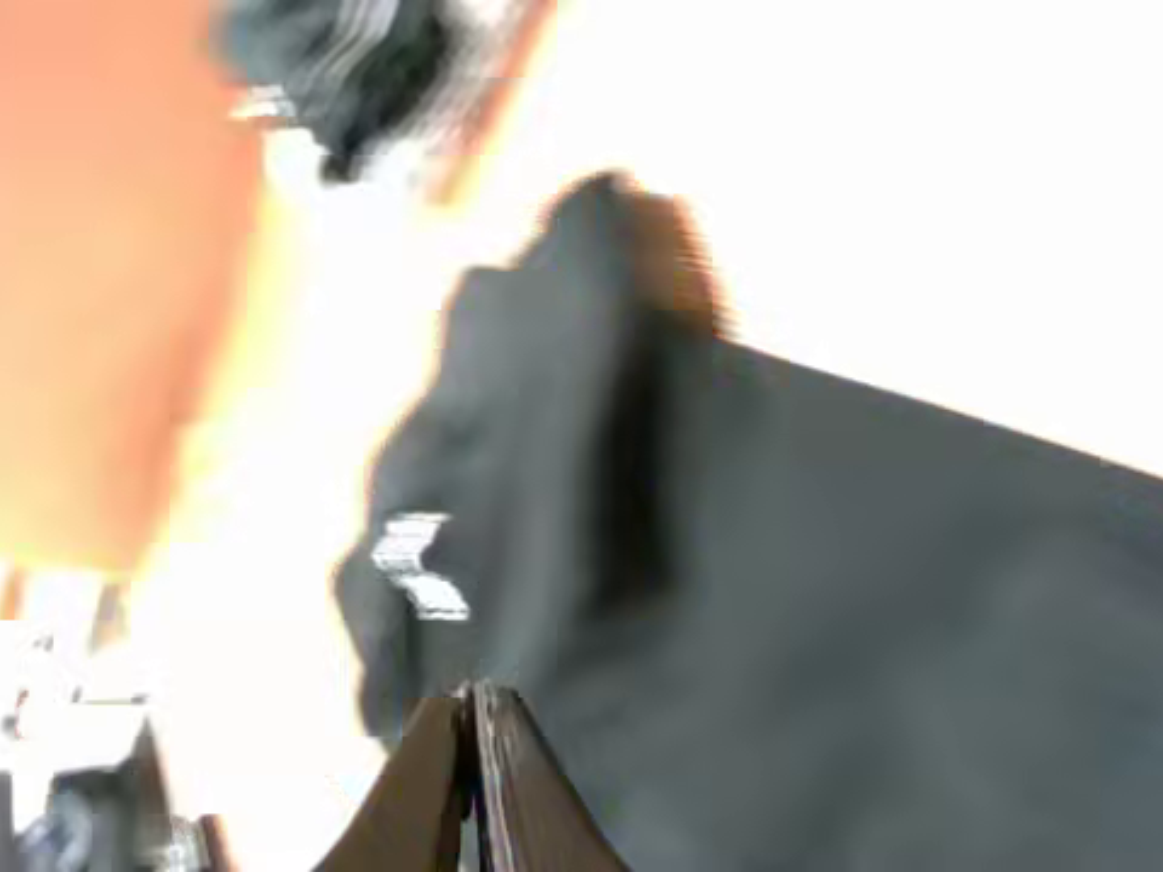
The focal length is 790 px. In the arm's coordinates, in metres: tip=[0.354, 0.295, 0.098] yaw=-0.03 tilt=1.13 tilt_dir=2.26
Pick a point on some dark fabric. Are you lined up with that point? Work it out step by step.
Dark fabric: pixel (863, 628)
Where the gripper would land if lowered straight down: (908, 712)
Error right in the image ≈ -0.005 m
Error up in the image ≈ 0.016 m
Image right, in the arm's axes = (cos(yaw), sin(yaw)) = (cos(-0.03), sin(-0.03)) = (1.000, -0.030)
Image up, in the arm's axes = (-sin(yaw), cos(yaw)) = (0.030, 1.000)
Move = error right × image right + error up × image up = -0.005 × (1.000, -0.030) + 0.016 × (0.030, 1.000) = (-0.005, 0.016) m
Target = tip + move = (0.354, 0.295) + (-0.005, 0.016) = (0.349, 0.311) m
Length of the move = √((-0.005)² + 0.016²) = 0.017 m
Lined up (within 0.02 m)? 0.017 < 0.02, so yes
